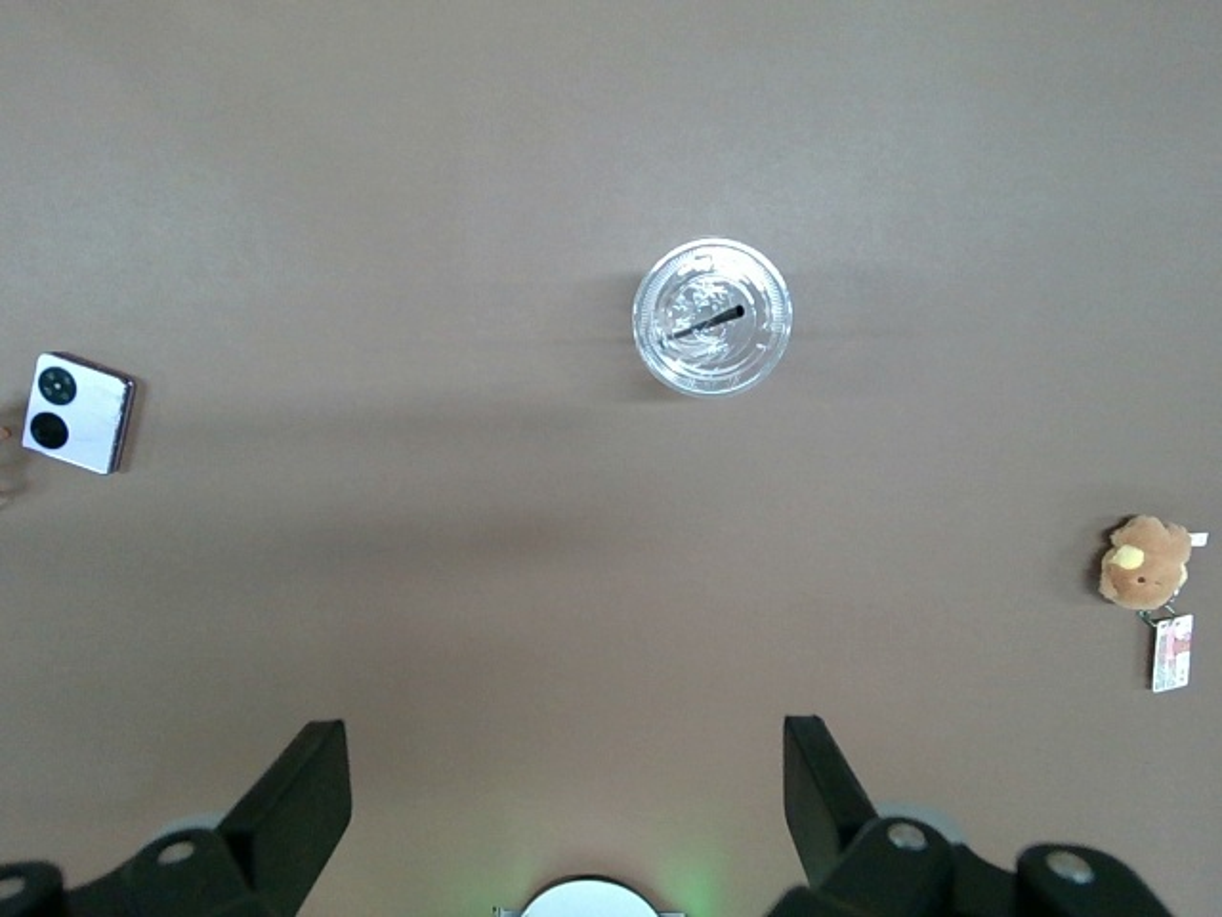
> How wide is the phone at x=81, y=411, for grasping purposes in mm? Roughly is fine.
80 millimetres.
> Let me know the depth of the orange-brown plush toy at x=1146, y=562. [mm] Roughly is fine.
595 millimetres.
